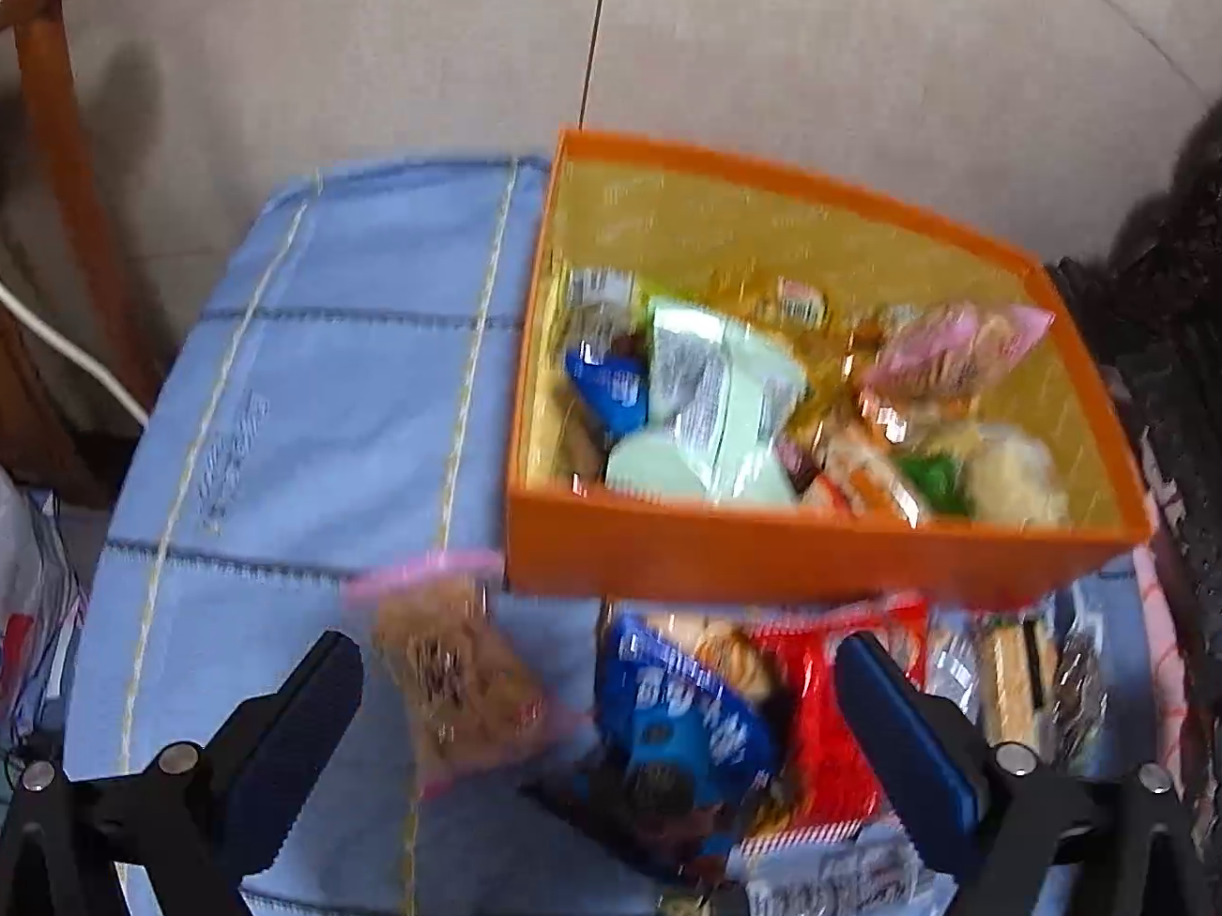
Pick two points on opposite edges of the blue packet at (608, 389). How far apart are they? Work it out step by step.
Actual size ≈ 3.1 cm
Edge pixels: (583, 402), (644, 372)
Apparent size = √((644 - 583)² + (402 - 372)²) = 68 px
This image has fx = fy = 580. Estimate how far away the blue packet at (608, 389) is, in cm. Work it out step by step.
Depth = focal length · actual size / apparent size = 580 · 3.1 / 68 = 26.4 cm
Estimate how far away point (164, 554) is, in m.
0.245
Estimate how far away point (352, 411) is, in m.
0.301
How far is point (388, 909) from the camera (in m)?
0.190
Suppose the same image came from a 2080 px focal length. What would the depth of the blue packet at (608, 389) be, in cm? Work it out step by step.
Depth = focal length · actual size / apparent size = 2080 · 3.1 / 68 = 94.8 cm
